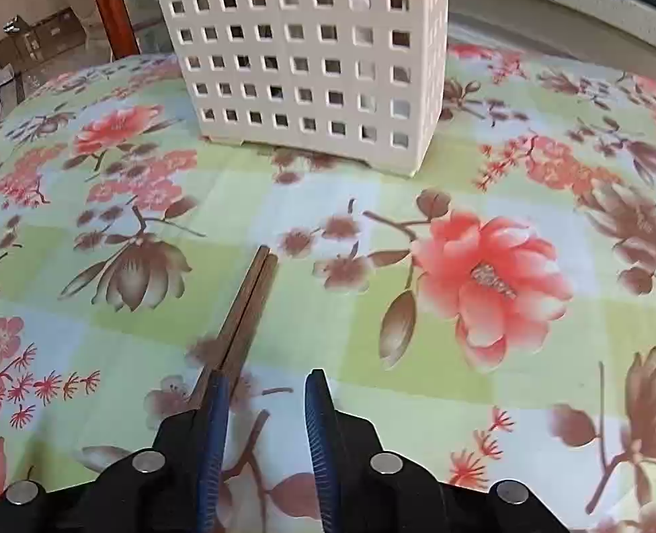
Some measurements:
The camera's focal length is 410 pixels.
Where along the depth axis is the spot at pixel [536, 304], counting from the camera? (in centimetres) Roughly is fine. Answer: About 16cm.
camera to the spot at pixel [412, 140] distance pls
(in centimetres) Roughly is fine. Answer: About 20cm.
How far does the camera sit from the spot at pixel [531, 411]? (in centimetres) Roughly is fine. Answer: About 13cm.
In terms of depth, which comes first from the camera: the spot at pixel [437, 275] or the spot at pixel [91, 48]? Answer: The spot at pixel [437, 275].
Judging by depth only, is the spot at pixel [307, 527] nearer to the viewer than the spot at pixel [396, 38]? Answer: Yes.
